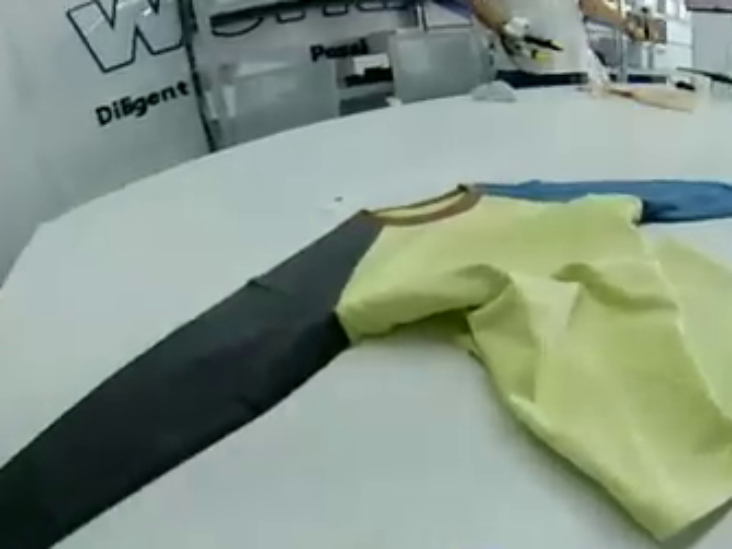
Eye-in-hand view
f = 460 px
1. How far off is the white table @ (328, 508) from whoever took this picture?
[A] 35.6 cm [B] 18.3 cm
B
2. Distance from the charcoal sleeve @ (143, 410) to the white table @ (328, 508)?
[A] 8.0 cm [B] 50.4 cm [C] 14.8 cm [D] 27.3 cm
C
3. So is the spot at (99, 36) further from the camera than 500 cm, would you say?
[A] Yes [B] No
B
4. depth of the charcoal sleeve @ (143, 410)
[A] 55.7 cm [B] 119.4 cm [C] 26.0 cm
C
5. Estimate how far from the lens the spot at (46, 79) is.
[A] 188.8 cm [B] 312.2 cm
A
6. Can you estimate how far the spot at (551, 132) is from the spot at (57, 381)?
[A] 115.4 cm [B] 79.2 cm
B
